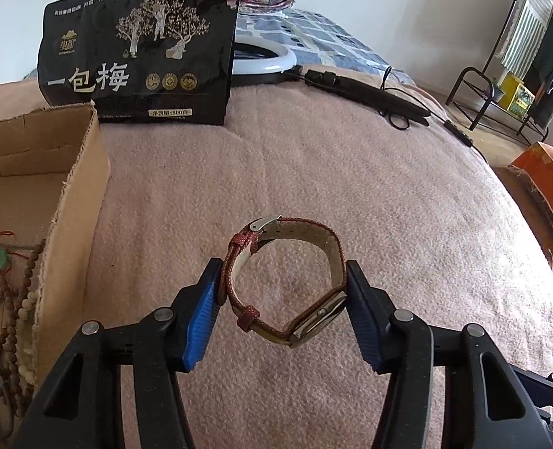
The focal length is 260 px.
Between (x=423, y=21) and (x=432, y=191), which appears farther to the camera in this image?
(x=423, y=21)

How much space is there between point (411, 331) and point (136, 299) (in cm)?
14.6

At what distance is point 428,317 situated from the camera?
16.4 cm

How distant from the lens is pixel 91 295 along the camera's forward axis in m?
0.132

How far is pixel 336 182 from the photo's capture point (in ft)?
0.760

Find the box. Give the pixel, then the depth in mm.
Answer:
(71, 203), 108 mm

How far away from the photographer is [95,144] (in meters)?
0.139

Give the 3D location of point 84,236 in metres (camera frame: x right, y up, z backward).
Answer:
(-0.122, -0.011, -0.132)

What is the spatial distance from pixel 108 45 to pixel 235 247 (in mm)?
244

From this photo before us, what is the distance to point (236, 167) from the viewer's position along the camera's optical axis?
8.62 inches

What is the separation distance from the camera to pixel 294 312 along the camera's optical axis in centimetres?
15.5

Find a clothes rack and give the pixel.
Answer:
[533,39]

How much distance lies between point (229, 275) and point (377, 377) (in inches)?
4.60

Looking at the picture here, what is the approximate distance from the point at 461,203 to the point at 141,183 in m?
0.338

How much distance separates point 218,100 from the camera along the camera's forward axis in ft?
0.752

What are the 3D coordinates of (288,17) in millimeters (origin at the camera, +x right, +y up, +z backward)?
(46, 837, -812)

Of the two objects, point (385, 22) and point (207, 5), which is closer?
point (207, 5)

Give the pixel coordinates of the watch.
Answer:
(287, 287)

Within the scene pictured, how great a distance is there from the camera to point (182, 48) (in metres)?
0.189

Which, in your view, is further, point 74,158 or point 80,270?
point 74,158
